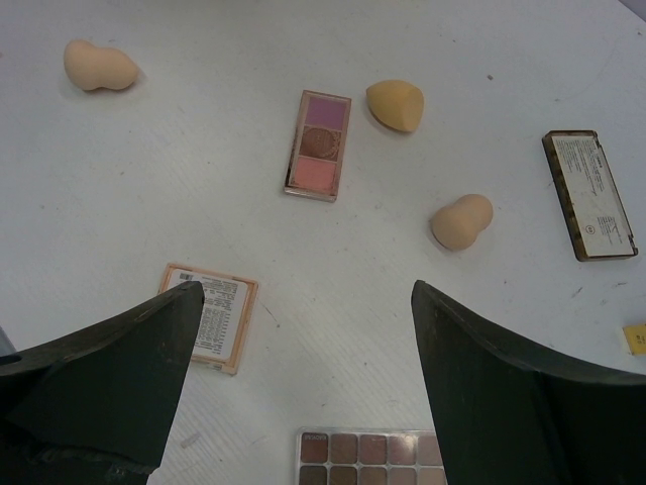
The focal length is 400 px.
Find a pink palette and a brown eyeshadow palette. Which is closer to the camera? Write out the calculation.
Pink palette: at (324, 113), depth ~ 36.4 cm
Brown eyeshadow palette: at (333, 455), depth ~ 27.5 cm
Depths: 27.5 < 36.4
Closer: brown eyeshadow palette
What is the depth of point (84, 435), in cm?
7.7
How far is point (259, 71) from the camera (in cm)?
37.9
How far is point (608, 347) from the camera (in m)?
0.33
